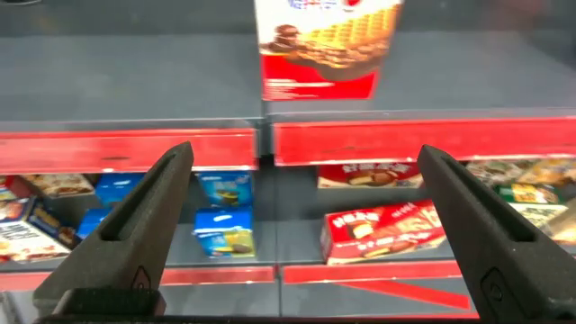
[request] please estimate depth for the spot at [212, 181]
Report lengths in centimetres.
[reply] Roughly 53.3 cm.
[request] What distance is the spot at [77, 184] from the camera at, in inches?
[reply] Roughly 23.4 in.
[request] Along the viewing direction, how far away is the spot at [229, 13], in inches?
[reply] Roughly 12.9 in.
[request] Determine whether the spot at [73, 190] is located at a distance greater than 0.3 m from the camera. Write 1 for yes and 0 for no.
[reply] 1
